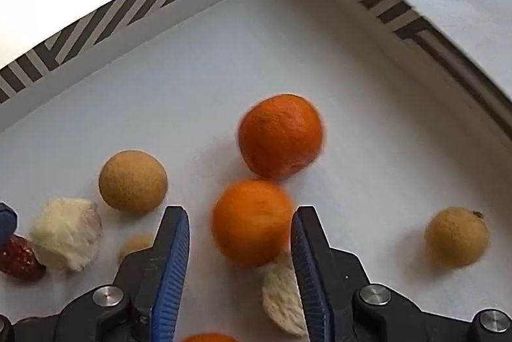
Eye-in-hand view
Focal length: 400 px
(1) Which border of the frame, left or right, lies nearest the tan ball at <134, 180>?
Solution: left
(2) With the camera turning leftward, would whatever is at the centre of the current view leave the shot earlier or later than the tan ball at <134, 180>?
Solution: earlier
